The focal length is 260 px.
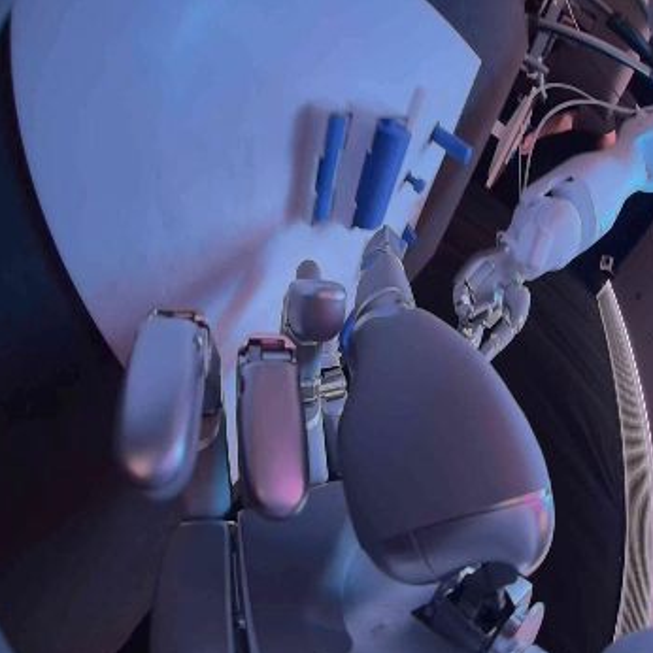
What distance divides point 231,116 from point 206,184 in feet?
0.08

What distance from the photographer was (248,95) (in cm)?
8.1

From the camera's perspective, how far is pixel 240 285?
143mm

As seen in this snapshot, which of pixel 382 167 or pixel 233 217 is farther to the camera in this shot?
pixel 382 167

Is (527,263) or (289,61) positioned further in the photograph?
(527,263)

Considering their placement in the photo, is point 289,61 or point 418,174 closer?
point 289,61

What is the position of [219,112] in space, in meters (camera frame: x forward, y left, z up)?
(0.078, 0.041, 0.062)

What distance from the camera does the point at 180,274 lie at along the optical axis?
0.338 feet

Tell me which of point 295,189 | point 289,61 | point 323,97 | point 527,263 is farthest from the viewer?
point 527,263

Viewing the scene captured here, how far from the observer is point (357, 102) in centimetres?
12.8

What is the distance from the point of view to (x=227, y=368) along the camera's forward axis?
173 mm

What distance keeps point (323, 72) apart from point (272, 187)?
5.2 cm

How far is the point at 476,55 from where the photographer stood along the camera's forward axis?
19.9cm

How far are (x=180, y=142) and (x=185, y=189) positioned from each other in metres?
0.01

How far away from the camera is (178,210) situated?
87 millimetres

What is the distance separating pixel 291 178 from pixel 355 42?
0.07 m

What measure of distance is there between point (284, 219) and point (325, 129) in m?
0.05

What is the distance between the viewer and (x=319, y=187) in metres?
0.13

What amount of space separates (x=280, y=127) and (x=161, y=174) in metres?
0.06

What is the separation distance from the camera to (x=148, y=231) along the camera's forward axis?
81 mm

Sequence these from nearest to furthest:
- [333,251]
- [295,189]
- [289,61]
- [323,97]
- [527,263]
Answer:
[289,61]
[323,97]
[295,189]
[333,251]
[527,263]

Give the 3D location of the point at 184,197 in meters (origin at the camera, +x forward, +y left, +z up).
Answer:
(0.086, 0.056, 0.039)

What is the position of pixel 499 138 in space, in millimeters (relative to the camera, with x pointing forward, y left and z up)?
(1165, -1028, 950)
